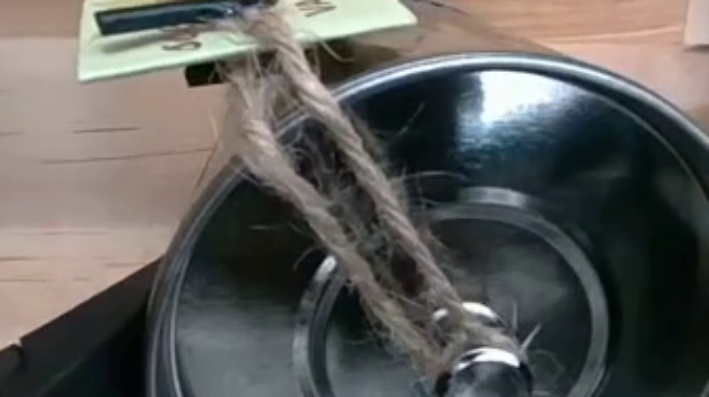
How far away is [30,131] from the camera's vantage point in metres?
0.161

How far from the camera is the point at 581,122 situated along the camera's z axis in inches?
3.09

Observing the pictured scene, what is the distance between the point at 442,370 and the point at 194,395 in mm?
30

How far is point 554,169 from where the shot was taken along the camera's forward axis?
8.1 cm

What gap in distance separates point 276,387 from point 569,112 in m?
0.048

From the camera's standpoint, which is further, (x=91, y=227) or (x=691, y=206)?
(x=91, y=227)

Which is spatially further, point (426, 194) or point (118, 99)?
point (118, 99)

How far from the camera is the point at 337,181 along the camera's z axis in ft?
0.258

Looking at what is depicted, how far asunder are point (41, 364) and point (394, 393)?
1.62 inches

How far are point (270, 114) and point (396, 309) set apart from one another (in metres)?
0.027

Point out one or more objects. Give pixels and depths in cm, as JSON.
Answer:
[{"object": "shiny silver cup", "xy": [651, 320], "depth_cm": 8.7}]

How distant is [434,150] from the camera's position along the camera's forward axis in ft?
0.261

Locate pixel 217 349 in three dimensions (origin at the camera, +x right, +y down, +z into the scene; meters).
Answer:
(-0.016, 0.018, 0.084)

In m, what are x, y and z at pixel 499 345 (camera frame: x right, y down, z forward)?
(0.016, 0.016, 0.077)

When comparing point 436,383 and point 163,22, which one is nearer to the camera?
point 436,383

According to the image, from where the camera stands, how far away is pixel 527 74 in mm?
75

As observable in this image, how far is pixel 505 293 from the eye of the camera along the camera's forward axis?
0.085 metres

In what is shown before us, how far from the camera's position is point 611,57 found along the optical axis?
17.0 cm
